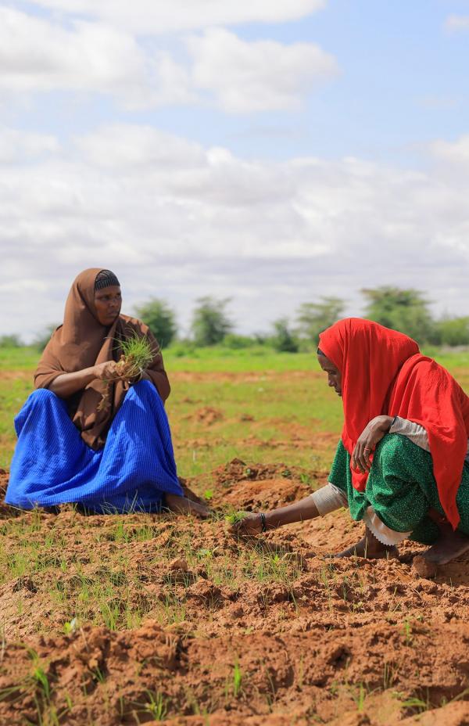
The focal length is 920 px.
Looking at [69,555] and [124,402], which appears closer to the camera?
[69,555]

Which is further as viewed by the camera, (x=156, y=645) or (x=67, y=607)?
(x=67, y=607)

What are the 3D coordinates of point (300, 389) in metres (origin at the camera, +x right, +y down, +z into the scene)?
(1.32, 0.54, 18.33)

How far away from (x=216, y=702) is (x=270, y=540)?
183 centimetres

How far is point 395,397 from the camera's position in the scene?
4.66 metres

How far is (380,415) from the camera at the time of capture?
15.1 ft

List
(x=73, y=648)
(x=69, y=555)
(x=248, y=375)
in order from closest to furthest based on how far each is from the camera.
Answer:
(x=73, y=648), (x=69, y=555), (x=248, y=375)

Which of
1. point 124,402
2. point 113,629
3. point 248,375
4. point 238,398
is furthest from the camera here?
point 248,375

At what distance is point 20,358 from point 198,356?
6249 millimetres

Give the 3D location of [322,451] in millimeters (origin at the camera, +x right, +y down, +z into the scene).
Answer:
(935, 944, 9789)

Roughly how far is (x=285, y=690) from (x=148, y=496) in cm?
296

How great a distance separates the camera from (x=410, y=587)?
454 centimetres

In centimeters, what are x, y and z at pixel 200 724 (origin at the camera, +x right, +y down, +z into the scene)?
(-11, 120, 305)

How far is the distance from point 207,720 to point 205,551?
1842 millimetres

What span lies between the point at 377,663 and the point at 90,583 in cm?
169

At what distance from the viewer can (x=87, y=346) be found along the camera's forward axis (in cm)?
642

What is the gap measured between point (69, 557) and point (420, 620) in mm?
2003

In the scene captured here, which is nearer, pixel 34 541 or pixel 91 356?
pixel 34 541

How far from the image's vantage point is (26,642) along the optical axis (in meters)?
3.61

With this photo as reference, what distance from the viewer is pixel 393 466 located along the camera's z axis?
4.51 meters

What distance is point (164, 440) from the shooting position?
6238mm

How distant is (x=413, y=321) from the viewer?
4244 cm

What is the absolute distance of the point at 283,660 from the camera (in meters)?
3.43
